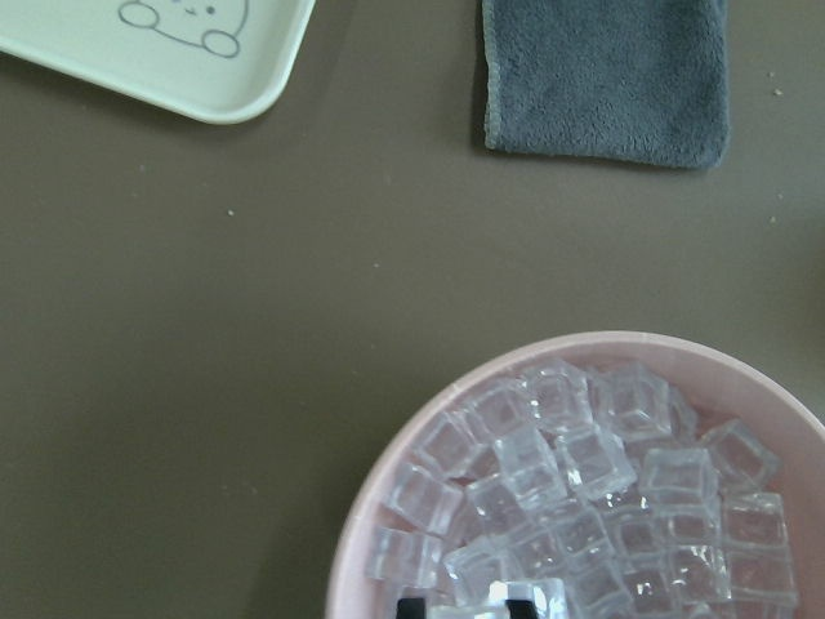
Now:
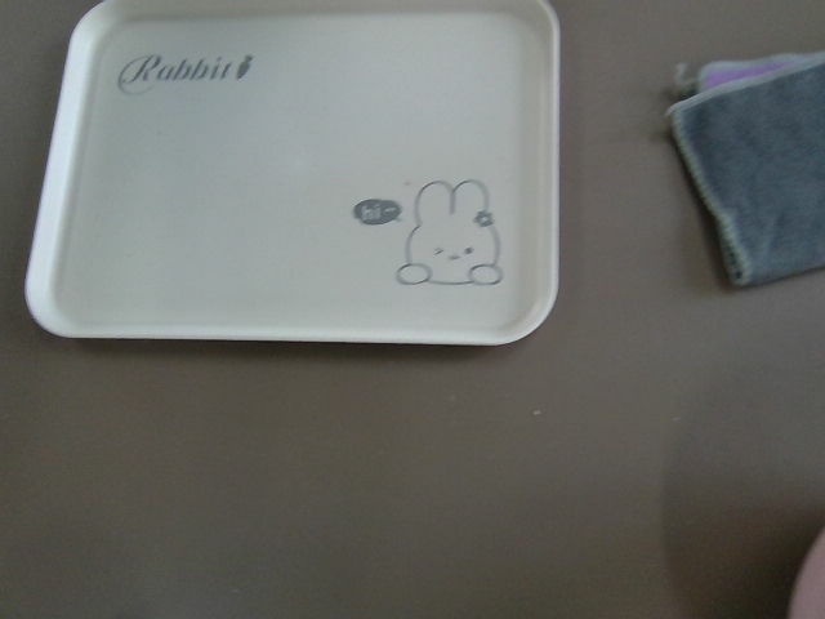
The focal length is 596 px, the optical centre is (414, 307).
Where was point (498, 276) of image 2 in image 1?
[234, 50]
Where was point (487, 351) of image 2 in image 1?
[195, 128]
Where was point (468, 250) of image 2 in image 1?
[210, 10]
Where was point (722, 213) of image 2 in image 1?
[493, 61]
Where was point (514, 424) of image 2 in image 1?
[199, 217]
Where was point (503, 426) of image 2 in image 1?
[186, 214]
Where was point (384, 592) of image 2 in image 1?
out of view
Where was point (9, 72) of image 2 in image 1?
out of view
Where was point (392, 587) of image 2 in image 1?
[6, 344]
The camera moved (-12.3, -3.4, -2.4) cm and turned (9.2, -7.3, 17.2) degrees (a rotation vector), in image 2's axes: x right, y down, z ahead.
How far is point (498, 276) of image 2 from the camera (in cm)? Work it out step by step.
Match in image 1: (234, 50)
Lens distortion: small
Without the rotation = (234, 50) rotated by (-9.2, 7.3, -17.2) degrees = (271, 210)
Disparity in x = 271 - 498 = -227 px
Pixels from centre = 271 - 414 = -143 px
Depth = (focal length * move right - pixels from centre * move ahead) / disparity = (596 * (-12.3) - (-143) * (-2.4)) / (-227) = (-7330.8 - 343.2) / (-227) = -7674 / (-227) = 33.8 cm
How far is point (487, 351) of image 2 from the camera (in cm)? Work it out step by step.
Match in image 1: (195, 128)
Lens distortion: small
Without the rotation = (195, 128) rotated by (-9.2, 7.3, -17.2) degrees = (255, 288)
Disparity in x = 255 - 487 = -232 px
Pixels from centre = 255 - 414 = -159 px
Depth = (focal length * move right - pixels from centre * move ahead) / disparity = (596 * (-12.3) - (-159) * (-2.4)) / (-232) = (-7330.8 - 381.6) / (-232) = -7712.4 / (-232) = 33.2 cm
